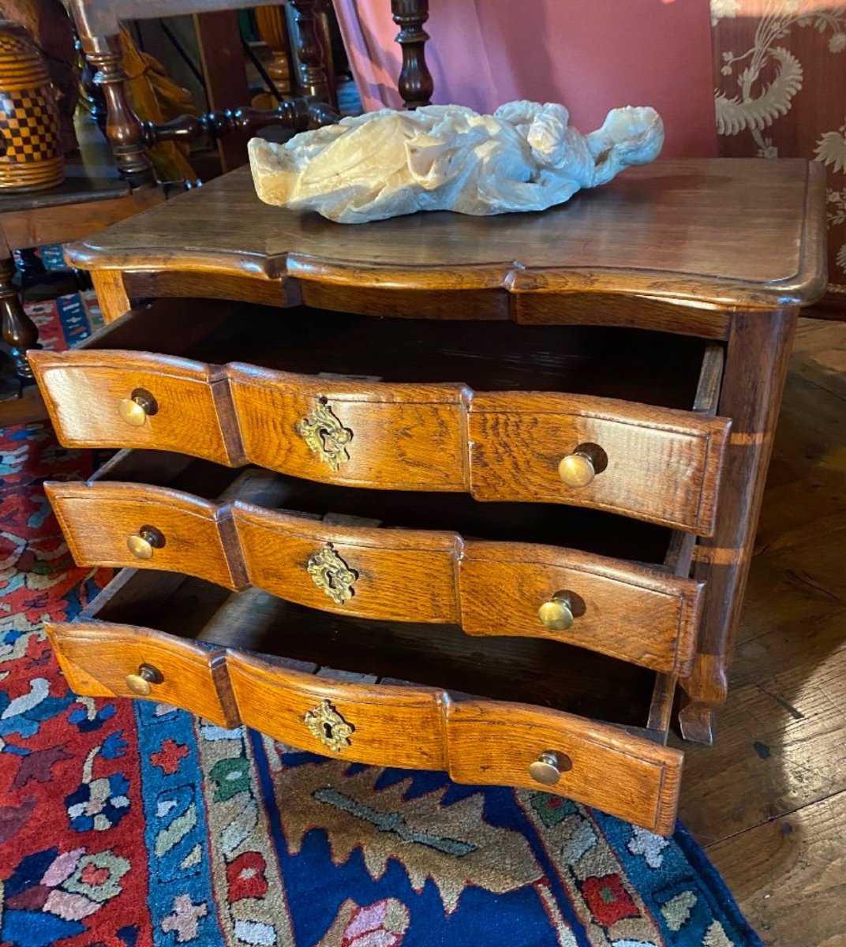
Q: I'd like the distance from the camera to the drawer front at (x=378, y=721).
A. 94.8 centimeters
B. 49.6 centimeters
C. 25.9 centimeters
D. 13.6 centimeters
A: A. 94.8 centimeters
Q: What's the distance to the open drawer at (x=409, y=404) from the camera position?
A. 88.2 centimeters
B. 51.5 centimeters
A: A. 88.2 centimeters
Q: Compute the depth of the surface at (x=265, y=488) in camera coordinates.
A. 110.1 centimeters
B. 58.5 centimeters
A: A. 110.1 centimeters
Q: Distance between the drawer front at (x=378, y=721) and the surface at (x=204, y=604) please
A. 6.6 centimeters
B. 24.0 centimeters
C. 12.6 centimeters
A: B. 24.0 centimeters
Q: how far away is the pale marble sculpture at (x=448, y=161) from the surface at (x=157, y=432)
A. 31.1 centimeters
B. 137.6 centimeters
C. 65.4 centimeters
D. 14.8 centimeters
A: A. 31.1 centimeters
